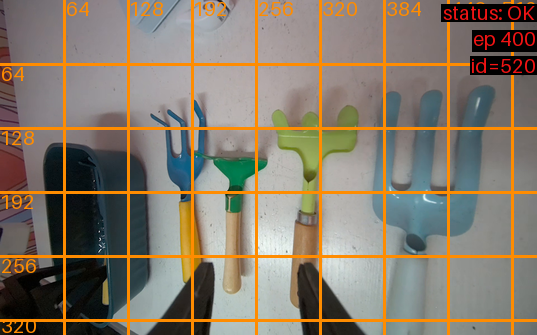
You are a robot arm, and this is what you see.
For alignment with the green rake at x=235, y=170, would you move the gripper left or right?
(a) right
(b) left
(b) left
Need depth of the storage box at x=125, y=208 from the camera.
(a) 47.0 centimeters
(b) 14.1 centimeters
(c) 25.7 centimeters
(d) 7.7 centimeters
(c) 25.7 centimeters
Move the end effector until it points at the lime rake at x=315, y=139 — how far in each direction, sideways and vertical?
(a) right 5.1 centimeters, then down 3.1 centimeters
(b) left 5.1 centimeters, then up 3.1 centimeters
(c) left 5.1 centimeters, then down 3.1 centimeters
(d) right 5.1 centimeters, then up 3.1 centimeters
(d) right 5.1 centimeters, then up 3.1 centimeters
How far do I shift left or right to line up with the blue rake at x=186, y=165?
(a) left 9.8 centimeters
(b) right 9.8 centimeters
(a) left 9.8 centimeters
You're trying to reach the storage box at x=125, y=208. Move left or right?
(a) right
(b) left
(b) left
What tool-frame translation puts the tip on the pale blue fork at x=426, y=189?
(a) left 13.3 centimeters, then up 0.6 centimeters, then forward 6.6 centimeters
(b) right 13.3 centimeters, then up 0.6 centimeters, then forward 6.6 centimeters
(b) right 13.3 centimeters, then up 0.6 centimeters, then forward 6.6 centimeters
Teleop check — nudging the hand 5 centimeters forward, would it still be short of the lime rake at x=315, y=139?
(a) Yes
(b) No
(a) Yes
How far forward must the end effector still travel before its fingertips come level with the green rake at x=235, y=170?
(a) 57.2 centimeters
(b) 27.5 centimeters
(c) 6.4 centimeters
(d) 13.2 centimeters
(d) 13.2 centimeters
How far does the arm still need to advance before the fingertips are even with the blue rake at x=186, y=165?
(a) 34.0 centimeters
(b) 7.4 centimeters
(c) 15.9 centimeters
(c) 15.9 centimeters
